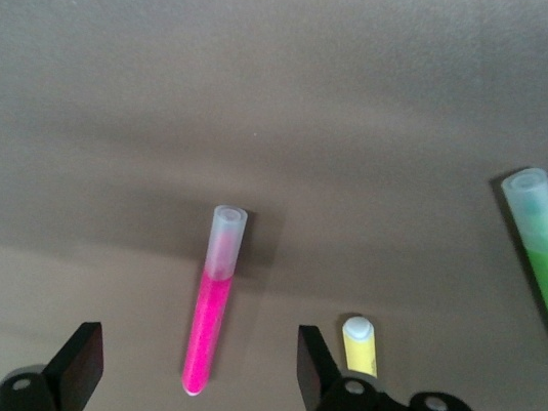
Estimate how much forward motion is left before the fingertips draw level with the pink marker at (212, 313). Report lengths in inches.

Approximately 1.9 inches

